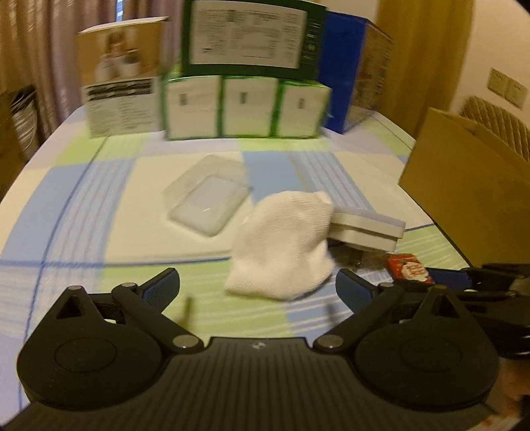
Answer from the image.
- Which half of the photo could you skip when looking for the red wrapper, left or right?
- left
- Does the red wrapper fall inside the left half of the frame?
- no
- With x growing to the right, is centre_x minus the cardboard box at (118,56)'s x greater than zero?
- yes
